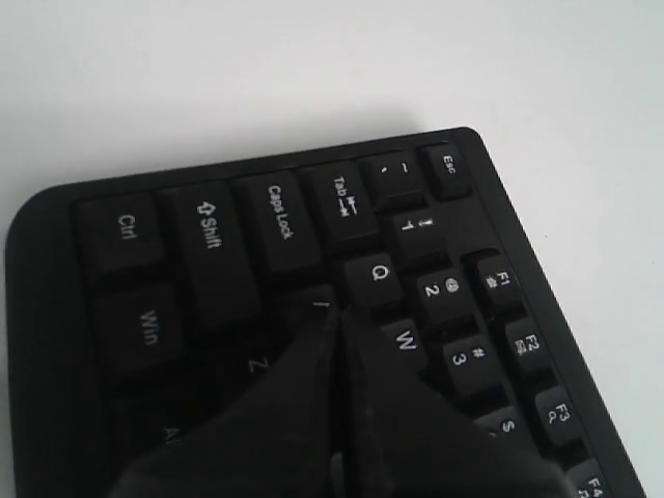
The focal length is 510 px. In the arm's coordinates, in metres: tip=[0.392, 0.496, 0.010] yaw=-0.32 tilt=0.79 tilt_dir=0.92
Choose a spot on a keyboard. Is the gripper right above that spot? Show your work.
Keyboard: at (148, 280)
Where the gripper would land: (309, 380)
Error right in the picture ≈ -0.045 m
Error up in the picture ≈ 0.020 m
Picture right, in the arm's axes = (cos(yaw), sin(yaw)) = (cos(-0.32), sin(-0.32)) = (0.949, -0.315)
Picture up, in the arm's axes = (-sin(yaw), cos(yaw)) = (0.315, 0.949)
Move = error right × picture right + error up × picture up = -0.045 × (0.949, -0.315) + 0.020 × (0.315, 0.949) = (-0.036, 0.033) m
New position = tip + move = (0.392, 0.496) + (-0.036, 0.033) = (0.356, 0.529) m
Distance to move = √((-0.036)² + 0.033²) = 0.049 m
Lined up (within 0.02 m)? 0.049 ≥ 0.02, so no
